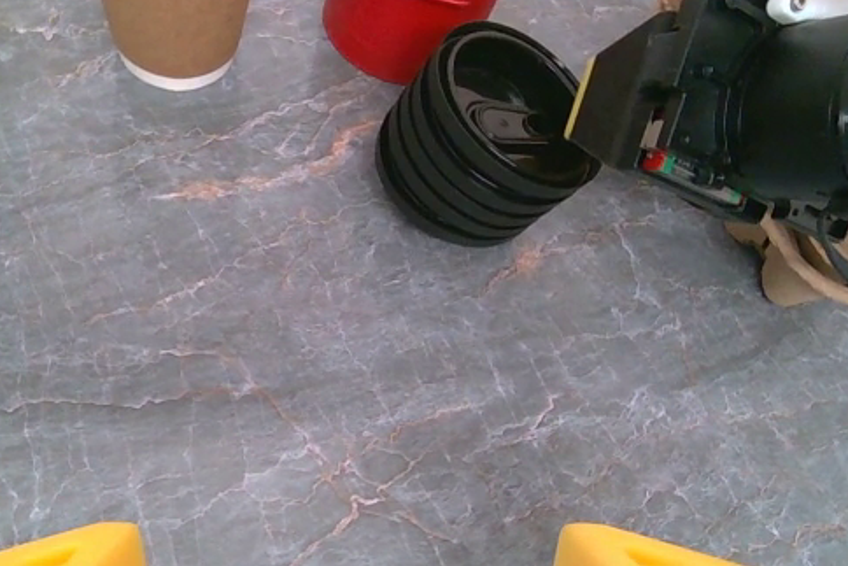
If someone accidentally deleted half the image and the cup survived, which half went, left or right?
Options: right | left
right
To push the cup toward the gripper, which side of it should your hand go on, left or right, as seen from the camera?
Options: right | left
left
